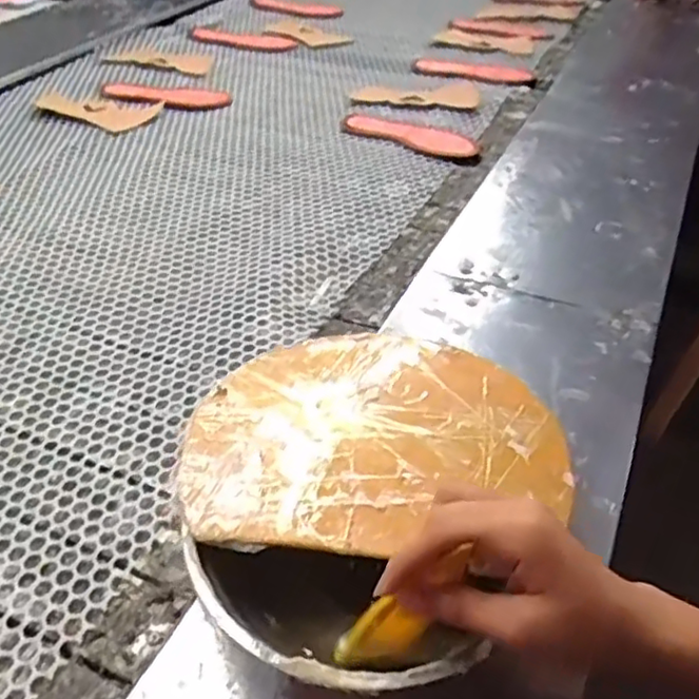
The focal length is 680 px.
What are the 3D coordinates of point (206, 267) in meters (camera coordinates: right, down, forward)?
(-0.163, -0.093, 0.778)

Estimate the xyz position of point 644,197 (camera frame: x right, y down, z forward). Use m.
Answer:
(0.355, -0.182, 0.827)

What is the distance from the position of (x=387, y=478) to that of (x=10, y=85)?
1.10 meters

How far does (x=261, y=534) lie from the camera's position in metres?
0.39

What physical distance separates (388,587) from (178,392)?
34.0cm

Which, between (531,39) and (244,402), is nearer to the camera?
(244,402)

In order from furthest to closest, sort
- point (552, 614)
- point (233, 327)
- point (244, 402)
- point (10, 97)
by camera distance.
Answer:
point (10, 97)
point (233, 327)
point (244, 402)
point (552, 614)

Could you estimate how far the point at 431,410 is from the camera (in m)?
0.46

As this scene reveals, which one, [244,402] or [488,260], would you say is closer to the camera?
[244,402]

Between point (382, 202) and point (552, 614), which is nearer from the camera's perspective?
point (552, 614)

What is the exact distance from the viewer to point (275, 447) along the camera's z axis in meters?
0.44

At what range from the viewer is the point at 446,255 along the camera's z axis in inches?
28.47

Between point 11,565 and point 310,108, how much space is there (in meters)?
0.88

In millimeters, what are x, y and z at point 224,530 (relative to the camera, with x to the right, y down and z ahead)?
(-72, 105, 389)

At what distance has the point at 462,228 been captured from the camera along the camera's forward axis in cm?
75.5

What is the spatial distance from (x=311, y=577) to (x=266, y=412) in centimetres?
11.1

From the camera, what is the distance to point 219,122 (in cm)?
108.2

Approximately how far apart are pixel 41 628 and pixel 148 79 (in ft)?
3.49

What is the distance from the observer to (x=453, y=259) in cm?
72.4

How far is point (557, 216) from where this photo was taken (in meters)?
0.80

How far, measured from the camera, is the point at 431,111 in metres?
1.10

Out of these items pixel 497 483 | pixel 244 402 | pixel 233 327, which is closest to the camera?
pixel 497 483

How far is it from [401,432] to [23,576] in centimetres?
28.5
